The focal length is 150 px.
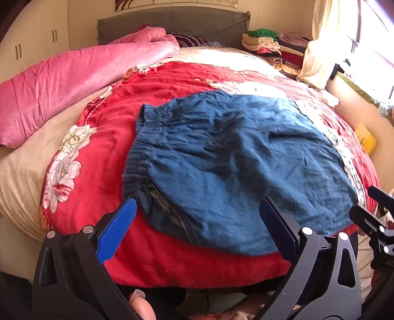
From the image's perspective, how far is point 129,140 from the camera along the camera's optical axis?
0.802ft

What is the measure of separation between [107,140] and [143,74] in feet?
1.301

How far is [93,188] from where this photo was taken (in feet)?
0.589

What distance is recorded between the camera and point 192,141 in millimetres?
236

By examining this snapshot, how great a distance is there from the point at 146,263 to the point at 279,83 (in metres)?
0.759

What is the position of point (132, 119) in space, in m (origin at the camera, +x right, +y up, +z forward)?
(-0.137, 0.081, 0.298)

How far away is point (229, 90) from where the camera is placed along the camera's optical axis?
39.4 cm

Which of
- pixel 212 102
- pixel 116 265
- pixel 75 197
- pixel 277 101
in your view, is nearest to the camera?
pixel 116 265

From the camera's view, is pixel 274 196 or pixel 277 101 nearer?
pixel 274 196

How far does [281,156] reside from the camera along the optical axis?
0.223 m

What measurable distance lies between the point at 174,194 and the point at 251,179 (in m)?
0.102

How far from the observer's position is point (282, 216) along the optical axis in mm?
78

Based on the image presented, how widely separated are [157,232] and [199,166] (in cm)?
10.3

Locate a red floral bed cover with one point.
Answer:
(103,152)

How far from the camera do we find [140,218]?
0.165 metres

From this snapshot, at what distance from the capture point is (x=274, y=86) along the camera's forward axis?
50.0cm

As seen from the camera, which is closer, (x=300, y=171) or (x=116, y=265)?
(x=116, y=265)

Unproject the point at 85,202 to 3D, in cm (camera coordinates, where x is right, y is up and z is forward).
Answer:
(-15.4, -6.3, 16.3)
